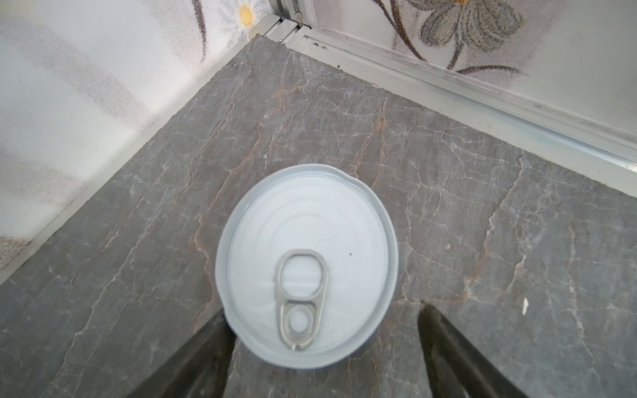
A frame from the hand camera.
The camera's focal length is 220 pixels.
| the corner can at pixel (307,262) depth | 0.092m |
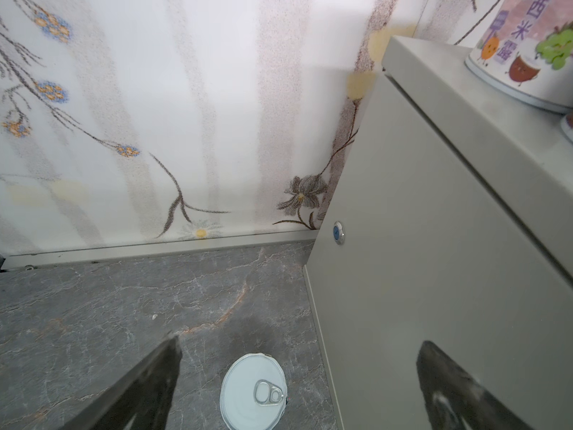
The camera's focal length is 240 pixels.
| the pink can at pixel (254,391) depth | 0.275m |
